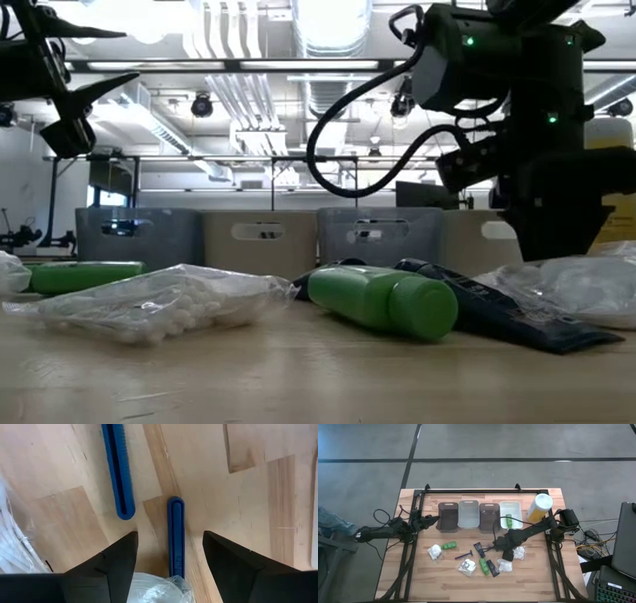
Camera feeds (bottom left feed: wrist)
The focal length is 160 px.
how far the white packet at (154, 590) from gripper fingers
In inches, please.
Approximately 1.4in.

